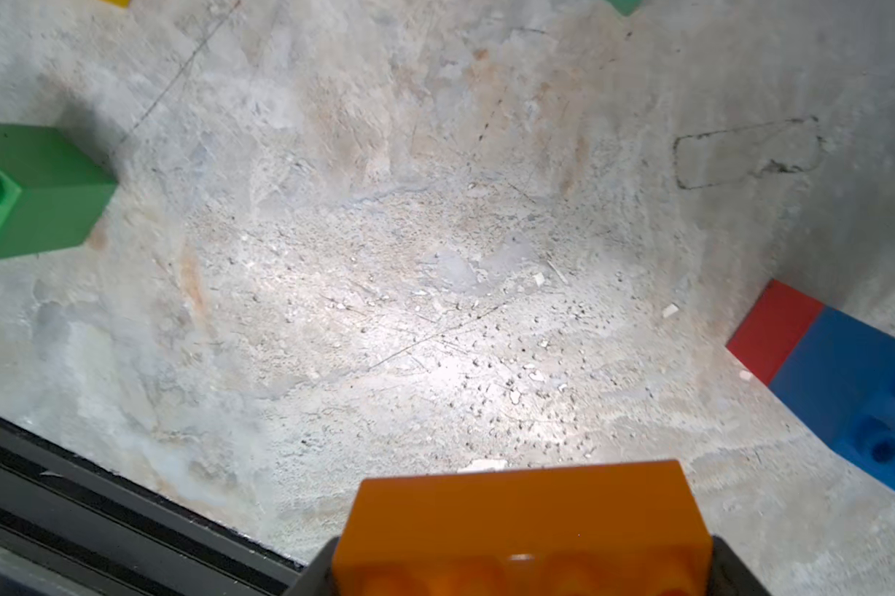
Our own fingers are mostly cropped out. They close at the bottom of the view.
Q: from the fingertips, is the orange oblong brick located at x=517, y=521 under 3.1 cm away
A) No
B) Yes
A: B) Yes
